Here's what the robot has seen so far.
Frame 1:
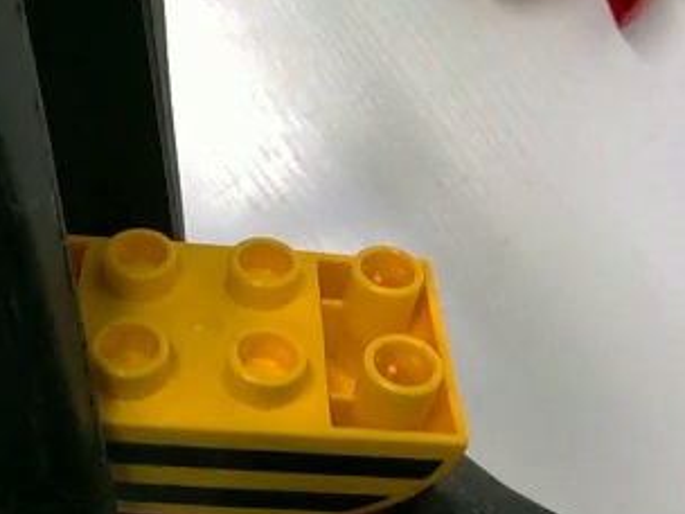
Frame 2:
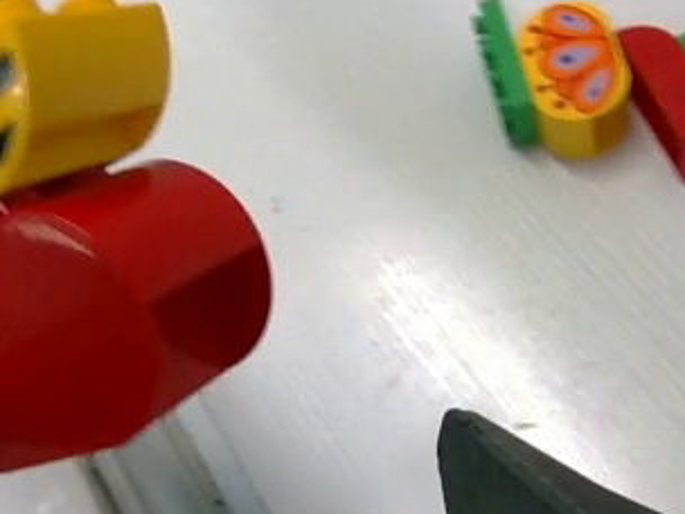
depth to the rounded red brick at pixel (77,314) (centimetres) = 12.3
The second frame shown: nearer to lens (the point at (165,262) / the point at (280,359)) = point at (165,262)
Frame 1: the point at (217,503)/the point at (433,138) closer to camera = point at (217,503)
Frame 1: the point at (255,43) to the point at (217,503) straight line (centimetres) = 24.8
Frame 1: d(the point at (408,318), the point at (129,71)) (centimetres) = 4.9
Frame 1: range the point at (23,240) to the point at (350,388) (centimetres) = 4.6
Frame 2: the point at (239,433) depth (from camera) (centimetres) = 39.9
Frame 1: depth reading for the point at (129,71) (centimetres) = 11.8
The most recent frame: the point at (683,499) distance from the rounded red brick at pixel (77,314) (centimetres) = 28.0
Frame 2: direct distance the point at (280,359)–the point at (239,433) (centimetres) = 3.9
